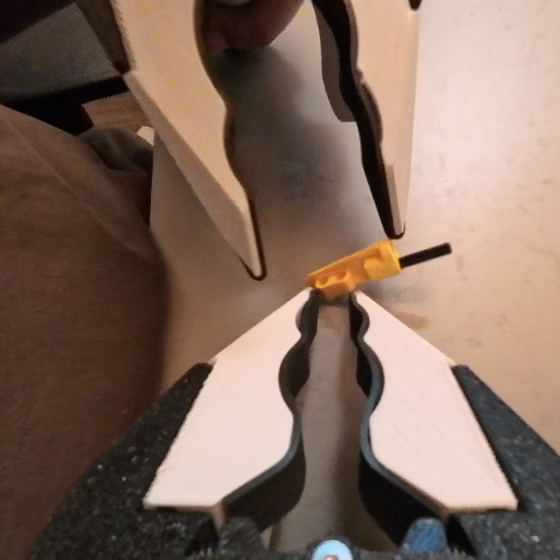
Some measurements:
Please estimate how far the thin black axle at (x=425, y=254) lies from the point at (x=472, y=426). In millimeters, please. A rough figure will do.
~83 mm
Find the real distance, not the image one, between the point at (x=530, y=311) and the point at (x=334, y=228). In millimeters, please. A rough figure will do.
~91 mm
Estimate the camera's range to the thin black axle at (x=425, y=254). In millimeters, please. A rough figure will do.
~139 mm
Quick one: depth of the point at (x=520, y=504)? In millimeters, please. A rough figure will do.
~53 mm
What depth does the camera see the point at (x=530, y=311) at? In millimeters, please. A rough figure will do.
~133 mm
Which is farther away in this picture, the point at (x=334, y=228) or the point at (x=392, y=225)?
The point at (x=334, y=228)
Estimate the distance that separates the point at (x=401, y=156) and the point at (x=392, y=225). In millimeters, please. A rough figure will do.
~22 mm
